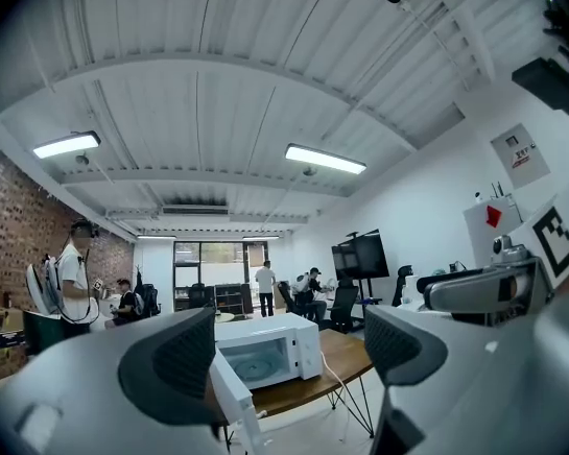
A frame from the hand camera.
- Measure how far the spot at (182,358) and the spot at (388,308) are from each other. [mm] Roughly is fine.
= 110
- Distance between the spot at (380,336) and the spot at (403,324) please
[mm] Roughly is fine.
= 19
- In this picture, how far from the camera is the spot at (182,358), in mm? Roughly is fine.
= 48
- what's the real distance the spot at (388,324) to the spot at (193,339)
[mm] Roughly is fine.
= 96
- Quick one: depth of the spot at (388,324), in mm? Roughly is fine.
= 62
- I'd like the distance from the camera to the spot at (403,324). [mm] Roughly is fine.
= 55
